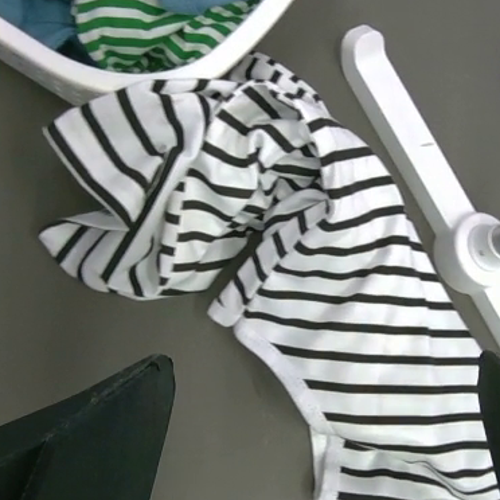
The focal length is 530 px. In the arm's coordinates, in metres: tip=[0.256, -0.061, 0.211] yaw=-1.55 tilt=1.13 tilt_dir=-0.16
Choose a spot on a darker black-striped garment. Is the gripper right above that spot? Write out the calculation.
Darker black-striped garment: at (192, 165)
Where the gripper would land: (213, 392)
Offset right in the picture ≈ -0.029 m
Offset up in the picture ≈ 0.116 m
Picture right, in the arm's axes = (cos(yaw), sin(yaw)) = (cos(-1.55), sin(-1.55)) = (0.021, -1.000)
Picture up, in the arm's axes = (-sin(yaw), cos(yaw)) = (1.000, 0.021)
Move = offset right × picture right + offset up × picture up = -0.029 × (0.021, -1.000) + 0.116 × (1.000, 0.021) = (0.115, 0.031) m
Target = tip + move = (0.256, -0.061) + (0.115, 0.031) = (0.371, -0.030) m
Distance to move = √(0.115² + 0.031²) = 0.119 m
Lined up (within 0.02 m)? 0.119 ≥ 0.02, so no
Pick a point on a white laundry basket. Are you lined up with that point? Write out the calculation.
White laundry basket: at (75, 81)
Where the gripper would land: (213, 392)
Offset right in the picture ≈ -0.086 m
Offset up in the picture ≈ 0.139 m
Picture right, in the arm's axes = (cos(yaw), sin(yaw)) = (cos(-1.55), sin(-1.55)) = (0.021, -1.000)
Picture up, in the arm's axes = (-sin(yaw), cos(yaw)) = (1.000, 0.021)
Move = offset right × picture right + offset up × picture up = -0.086 × (0.021, -1.000) + 0.139 × (1.000, 0.021) = (0.137, 0.089) m
Target = tip + move = (0.256, -0.061) + (0.137, 0.089) = (0.393, 0.028) m
Distance to move = √(0.137² + 0.089²) = 0.163 m
Lined up (within 0.02 m)? 0.163 ≥ 0.02, so no
